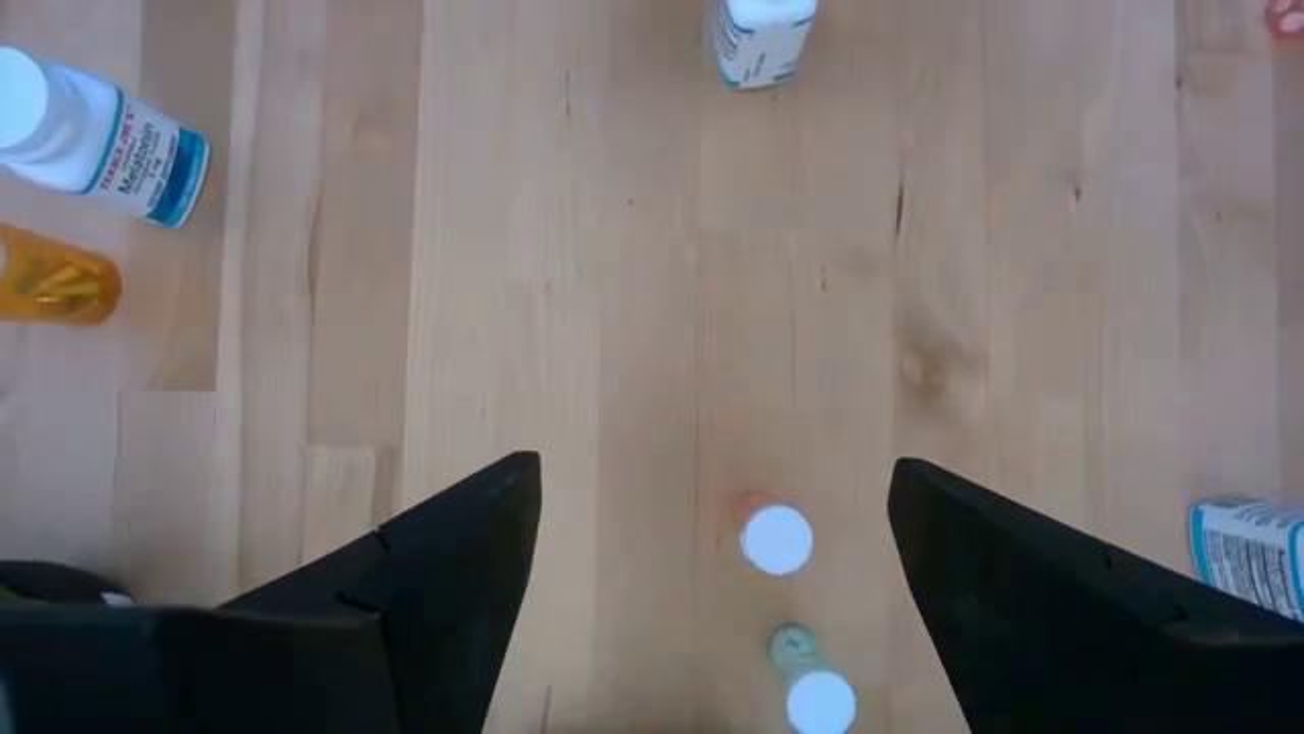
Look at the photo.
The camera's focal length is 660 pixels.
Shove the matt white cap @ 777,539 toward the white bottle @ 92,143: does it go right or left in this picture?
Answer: Left.
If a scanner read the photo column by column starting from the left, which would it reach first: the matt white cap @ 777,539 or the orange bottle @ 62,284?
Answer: The orange bottle.
